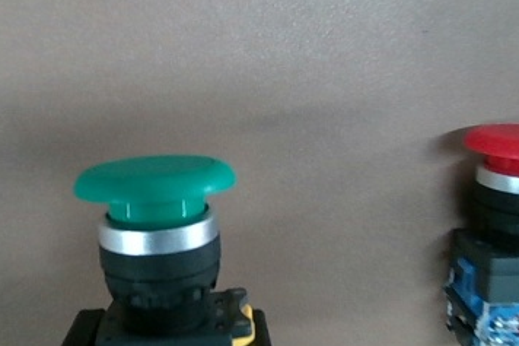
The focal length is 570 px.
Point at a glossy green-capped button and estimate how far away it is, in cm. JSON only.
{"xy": [150, 190], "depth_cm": 12.6}
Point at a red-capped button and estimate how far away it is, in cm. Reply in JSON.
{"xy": [516, 149], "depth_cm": 17.1}
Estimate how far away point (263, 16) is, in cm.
19.3
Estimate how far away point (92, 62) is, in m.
0.20
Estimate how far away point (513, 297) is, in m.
0.18
